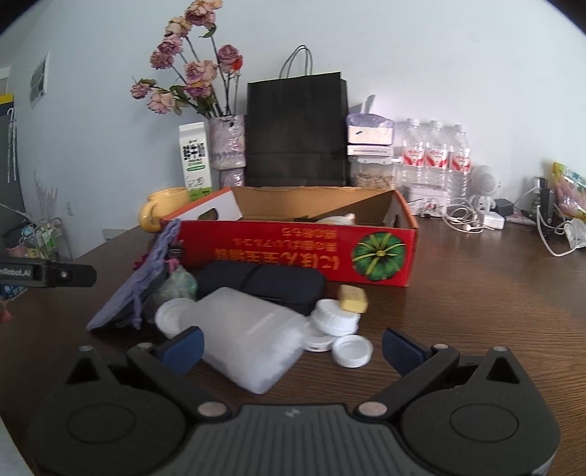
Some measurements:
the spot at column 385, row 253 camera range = 0.283 m
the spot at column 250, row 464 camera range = 0.035 m
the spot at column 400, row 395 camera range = 0.057 m
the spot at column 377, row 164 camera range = 0.584 m
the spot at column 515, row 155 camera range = 0.540 m
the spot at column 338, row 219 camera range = 0.378 m
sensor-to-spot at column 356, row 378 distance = 0.179 m
